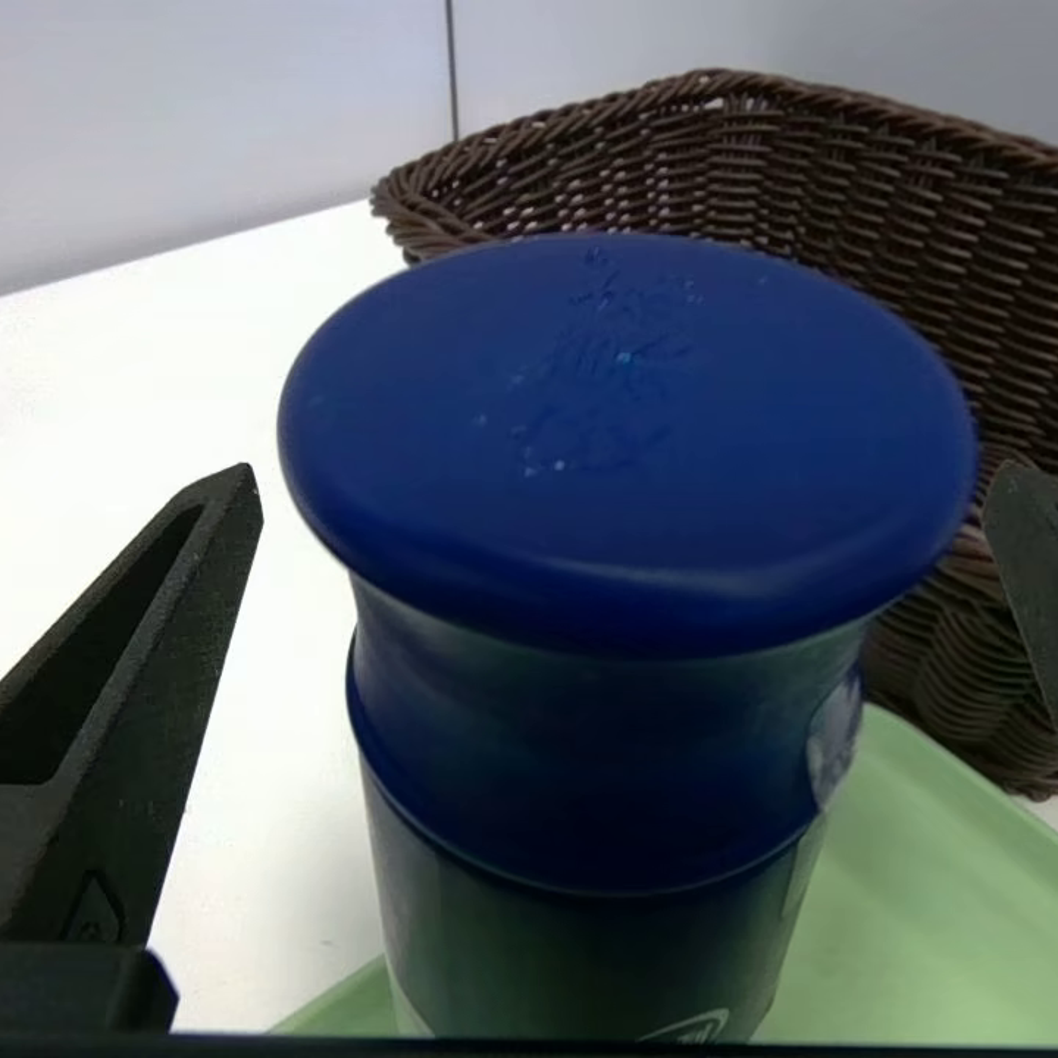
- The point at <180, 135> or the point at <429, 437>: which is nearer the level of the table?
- The point at <180, 135> is lower.
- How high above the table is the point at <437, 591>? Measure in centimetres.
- Its height is 17.8cm.
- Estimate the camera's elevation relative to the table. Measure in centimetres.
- The camera is at 21.6cm.
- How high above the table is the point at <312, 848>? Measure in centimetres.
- It's 0.0cm up.
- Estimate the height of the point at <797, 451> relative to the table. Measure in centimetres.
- Its height is 18.1cm.
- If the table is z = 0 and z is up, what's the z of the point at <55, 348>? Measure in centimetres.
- Its height is 0.0cm.
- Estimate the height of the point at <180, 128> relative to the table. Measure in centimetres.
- Its height is 5.6cm.
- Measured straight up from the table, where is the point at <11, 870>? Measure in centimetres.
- Its height is 15.6cm.
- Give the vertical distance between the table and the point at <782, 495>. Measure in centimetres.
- It's 18.1cm up.
